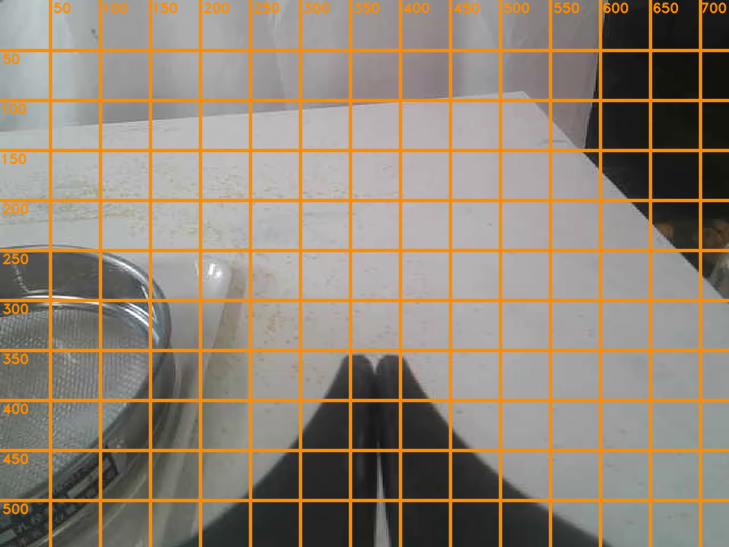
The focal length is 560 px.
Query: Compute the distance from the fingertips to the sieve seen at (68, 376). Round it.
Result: 0.29 m away.
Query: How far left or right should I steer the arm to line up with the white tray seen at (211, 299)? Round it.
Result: Around 0.11 m left.
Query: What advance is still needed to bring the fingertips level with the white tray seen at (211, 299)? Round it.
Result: The white tray seen at (211, 299): 0.27 m.
